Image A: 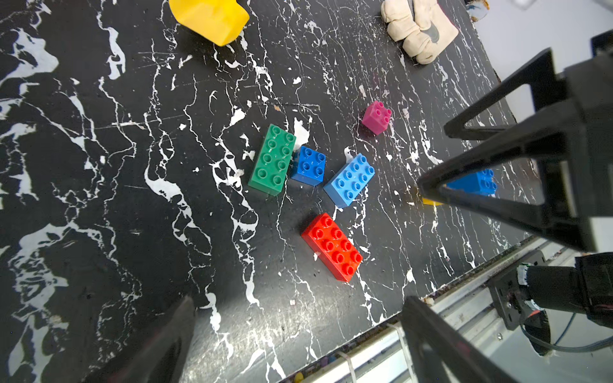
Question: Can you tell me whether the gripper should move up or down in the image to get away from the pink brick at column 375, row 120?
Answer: Down.

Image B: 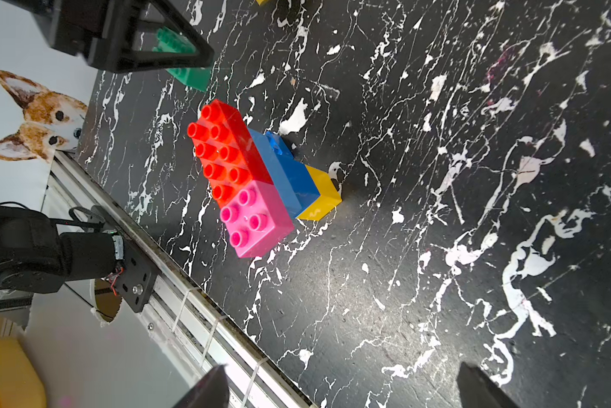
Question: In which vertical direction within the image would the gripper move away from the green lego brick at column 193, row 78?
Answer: Down.

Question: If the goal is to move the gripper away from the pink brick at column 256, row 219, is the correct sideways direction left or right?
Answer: Right.

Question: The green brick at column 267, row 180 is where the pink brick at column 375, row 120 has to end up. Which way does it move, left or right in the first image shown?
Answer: Left.

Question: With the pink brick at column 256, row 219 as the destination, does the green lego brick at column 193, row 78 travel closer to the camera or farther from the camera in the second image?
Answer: Closer.

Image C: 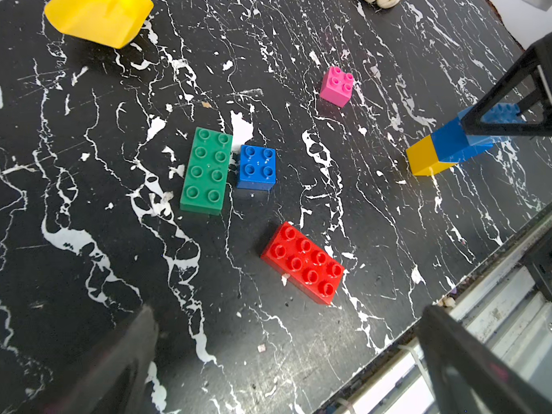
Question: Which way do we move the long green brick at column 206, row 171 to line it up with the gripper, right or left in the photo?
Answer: Right.

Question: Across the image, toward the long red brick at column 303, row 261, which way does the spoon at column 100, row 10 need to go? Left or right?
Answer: Right.

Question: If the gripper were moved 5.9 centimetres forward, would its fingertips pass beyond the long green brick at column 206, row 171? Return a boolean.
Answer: False

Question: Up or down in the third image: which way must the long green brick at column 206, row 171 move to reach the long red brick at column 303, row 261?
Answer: Down.

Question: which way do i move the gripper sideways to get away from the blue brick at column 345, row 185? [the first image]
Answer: Left.

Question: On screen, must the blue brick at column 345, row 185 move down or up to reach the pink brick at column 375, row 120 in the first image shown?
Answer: Up.

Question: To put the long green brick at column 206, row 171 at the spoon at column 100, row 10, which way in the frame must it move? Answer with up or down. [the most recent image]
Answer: Up.

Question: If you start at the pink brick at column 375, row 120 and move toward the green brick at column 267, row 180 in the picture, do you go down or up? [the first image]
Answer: Down.

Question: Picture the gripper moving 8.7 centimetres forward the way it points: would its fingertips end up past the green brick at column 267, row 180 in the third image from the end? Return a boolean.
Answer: False

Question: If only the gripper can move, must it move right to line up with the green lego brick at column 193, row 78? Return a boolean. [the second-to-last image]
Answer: False

